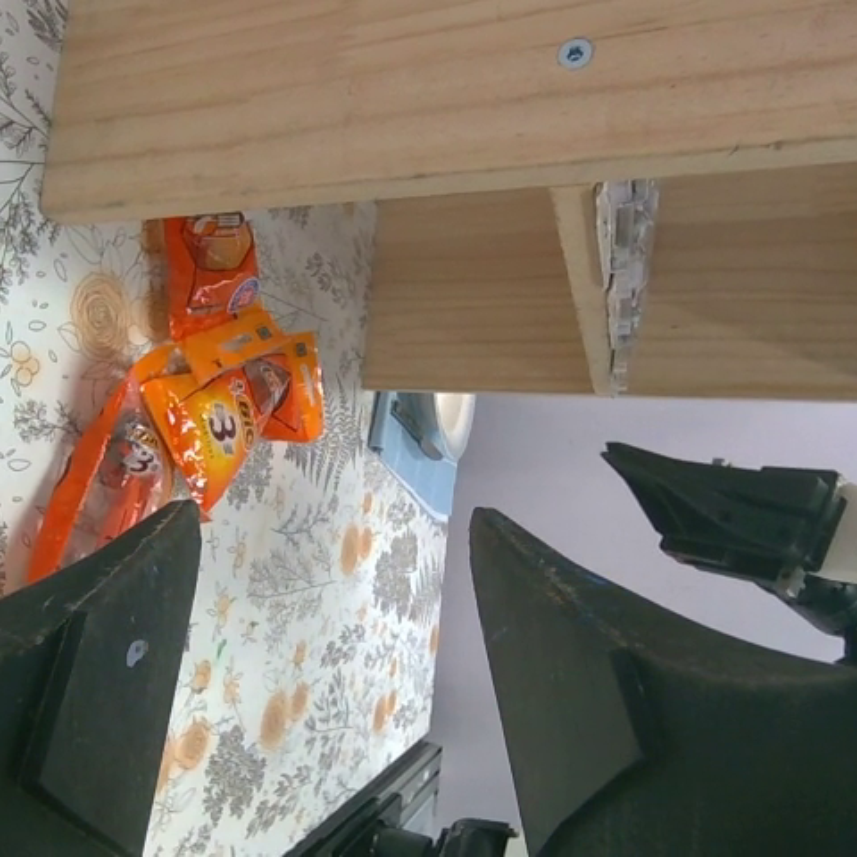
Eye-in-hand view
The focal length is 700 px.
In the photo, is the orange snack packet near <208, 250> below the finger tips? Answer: no
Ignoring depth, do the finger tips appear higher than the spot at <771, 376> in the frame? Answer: no
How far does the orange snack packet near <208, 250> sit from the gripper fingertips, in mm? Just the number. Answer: 247
